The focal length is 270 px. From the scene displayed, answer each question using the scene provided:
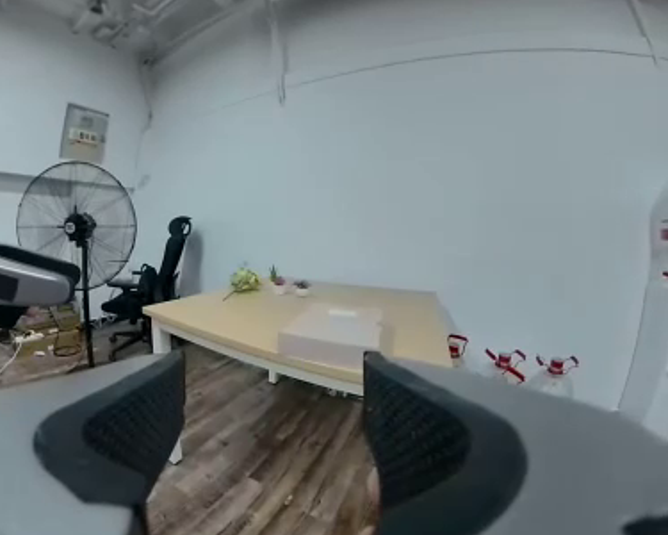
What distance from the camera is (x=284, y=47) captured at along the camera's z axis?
5.380 feet

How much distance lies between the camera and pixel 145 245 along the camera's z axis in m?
2.319

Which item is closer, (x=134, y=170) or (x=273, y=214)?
(x=273, y=214)

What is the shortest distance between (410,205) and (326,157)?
1.964ft

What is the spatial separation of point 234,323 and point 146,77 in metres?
3.057

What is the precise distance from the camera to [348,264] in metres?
1.664

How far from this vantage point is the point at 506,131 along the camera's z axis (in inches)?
50.94

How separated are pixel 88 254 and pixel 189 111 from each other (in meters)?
1.642

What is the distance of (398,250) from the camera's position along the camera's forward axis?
5.126ft

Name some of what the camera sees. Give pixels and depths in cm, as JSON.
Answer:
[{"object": "box", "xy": [332, 332], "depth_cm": 67.8}]

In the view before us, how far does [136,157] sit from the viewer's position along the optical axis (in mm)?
2150

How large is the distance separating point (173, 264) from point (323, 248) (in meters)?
1.111

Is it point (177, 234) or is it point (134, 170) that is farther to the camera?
point (134, 170)

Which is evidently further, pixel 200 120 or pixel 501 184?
pixel 200 120

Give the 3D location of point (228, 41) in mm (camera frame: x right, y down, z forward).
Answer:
(-861, -2011, 1766)

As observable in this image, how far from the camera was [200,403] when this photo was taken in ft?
4.719

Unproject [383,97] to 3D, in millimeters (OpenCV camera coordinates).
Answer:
(346, -1017, 1471)

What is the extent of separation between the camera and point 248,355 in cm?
70.1
